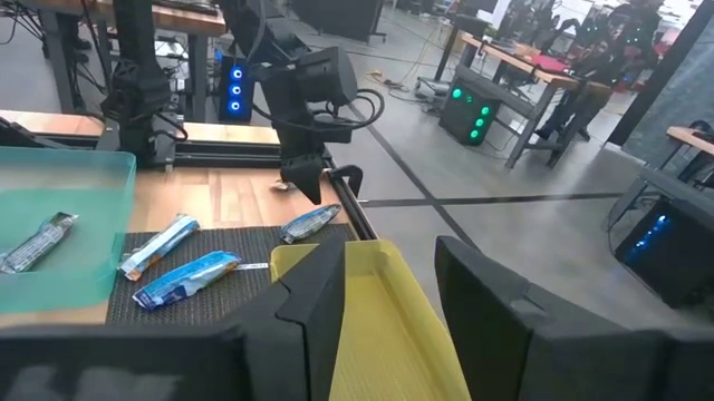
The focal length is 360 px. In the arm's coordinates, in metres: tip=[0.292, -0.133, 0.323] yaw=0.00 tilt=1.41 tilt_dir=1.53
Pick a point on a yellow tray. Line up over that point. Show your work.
Yellow tray: pixel (397, 362)
Where the gripper would land: below the image
Offset right in the image: about 0.119 m
Offset up in the image: about 0.204 m
Image right, in the arm's axes = (cos(yaw), sin(yaw)) = (cos(0.00), sin(0.00)) = (1.000, 0.000)
Image up, in the arm's axes = (-sin(yaw), cos(yaw)) = (0.000, 1.000)
Move = offset right * image right + offset up * image up = 0.119 * (1.000, 0.000) + 0.204 * (0.000, 1.000) = (0.119, 0.204) m
Goal = tip + move = (0.292, -0.133) + (0.119, 0.204) = (0.411, 0.071) m
Length of the move = sqrt(0.119^2 + 0.204^2) = 0.236 m
Lined up to begin with (within 0.02 m)? 0.236 >= 0.02, so no
